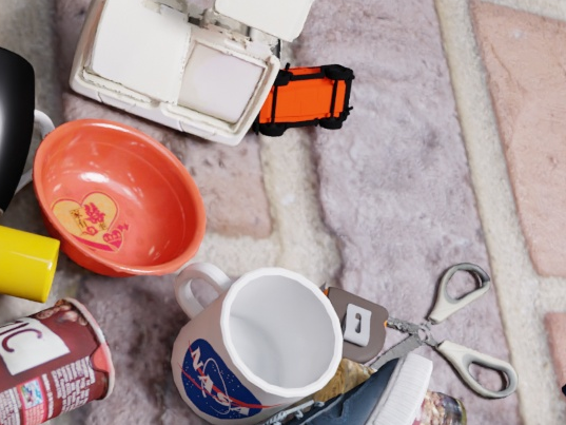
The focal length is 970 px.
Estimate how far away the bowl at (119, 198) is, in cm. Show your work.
Opposite edges: (35, 197), (202, 197)
Actual span ~ 11.8 cm
Apparent span = 202 - 35 = 167 px
Depth = focal length * actual span / apparent span = 970 * 11.8 / 167 = 68.5 cm
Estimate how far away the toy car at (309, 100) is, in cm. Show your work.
Opposite edges: (258, 112), (351, 107)
Actual span ~ 7.7 cm
Apparent span = sqrt((351 - 258)**2 + (112 - 107)**2) = 93 px
Depth = focal length * actual span / apparent span = 970 * 7.7 / 93 = 80.3 cm
